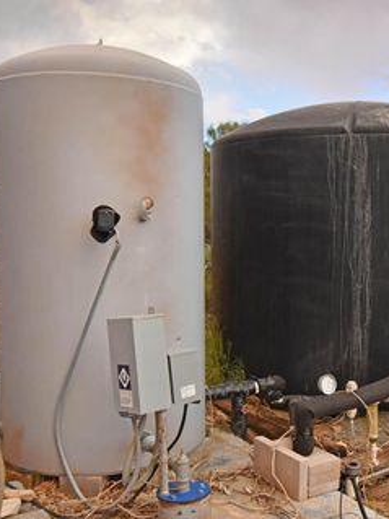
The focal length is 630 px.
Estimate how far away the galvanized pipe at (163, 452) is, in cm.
285.8
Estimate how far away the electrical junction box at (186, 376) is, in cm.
304.1
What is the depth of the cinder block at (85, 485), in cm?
330.5
